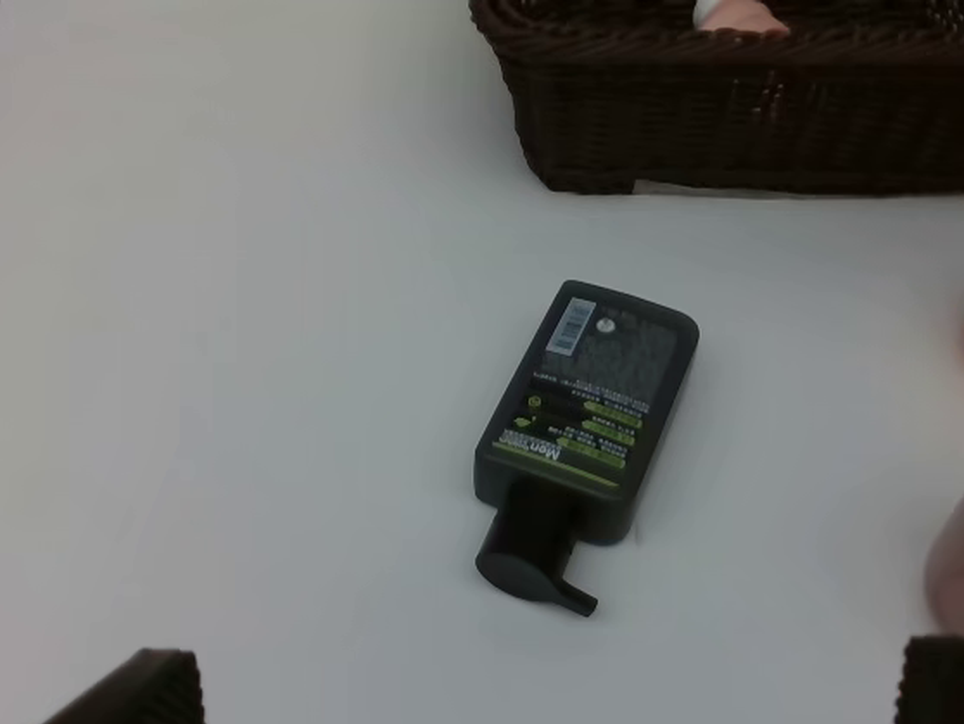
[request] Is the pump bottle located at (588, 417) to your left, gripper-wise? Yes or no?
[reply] No.
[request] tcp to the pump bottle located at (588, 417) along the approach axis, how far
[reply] 28.2 cm more.
